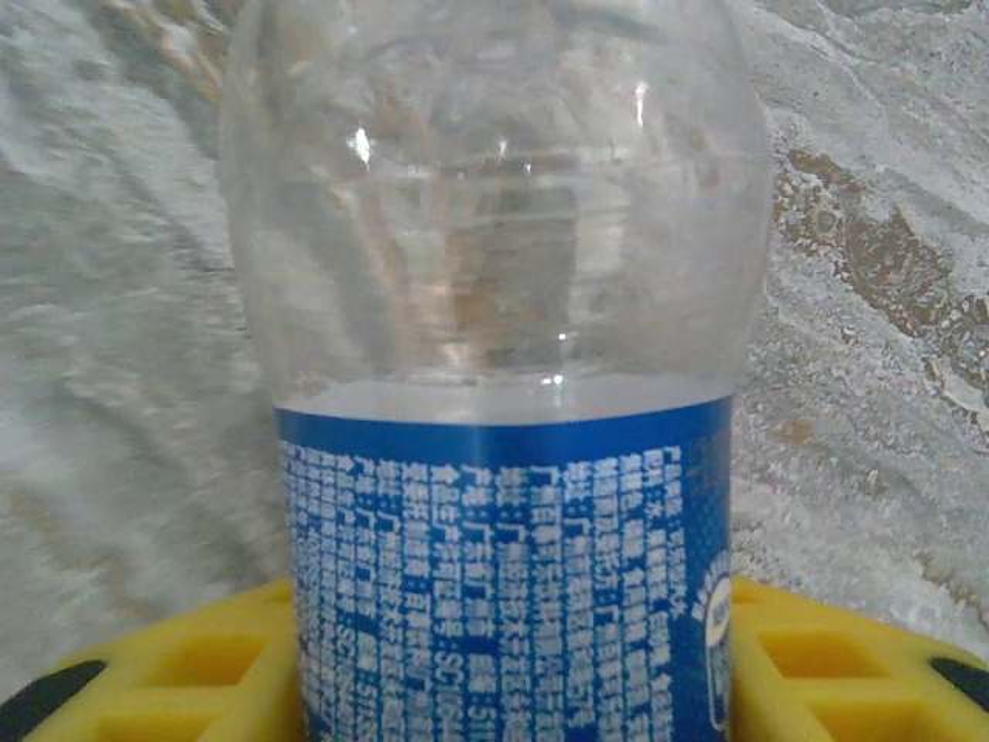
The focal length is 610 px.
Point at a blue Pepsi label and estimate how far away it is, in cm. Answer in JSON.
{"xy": [516, 583], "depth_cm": 5.2}
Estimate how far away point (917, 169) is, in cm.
15.7
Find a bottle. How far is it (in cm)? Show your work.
Pixel: (499, 201)
Endpoints: (265, 370), (740, 370)
Apparent size = 740 - 265 = 475 px
True size ≈ 9.9 cm
Distance from the camera = focal length * true size / apparent size = 610 * 9.9 / 475 = 12.7 cm
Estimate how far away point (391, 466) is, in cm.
5.4
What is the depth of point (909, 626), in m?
0.139
